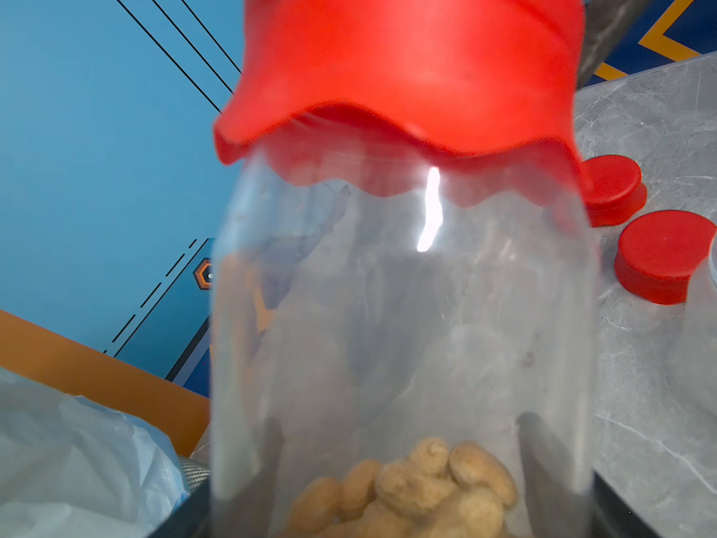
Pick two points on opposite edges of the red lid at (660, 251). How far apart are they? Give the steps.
Actual size ~ 7.2 cm
Edge pixels: (640, 296), (679, 211)
Size in the image = sqrt((679 - 640)**2 + (296 - 211)**2) = 94 px
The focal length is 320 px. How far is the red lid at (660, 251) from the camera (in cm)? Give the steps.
Depth = focal length * actual size / size in the image = 320 * 7.2 / 94 = 24.5 cm
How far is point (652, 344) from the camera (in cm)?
24.4
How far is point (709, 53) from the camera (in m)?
0.40
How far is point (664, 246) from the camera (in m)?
0.25
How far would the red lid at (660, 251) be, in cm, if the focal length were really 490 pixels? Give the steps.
Depth = focal length * actual size / size in the image = 490 * 7.2 / 94 = 37.5 cm
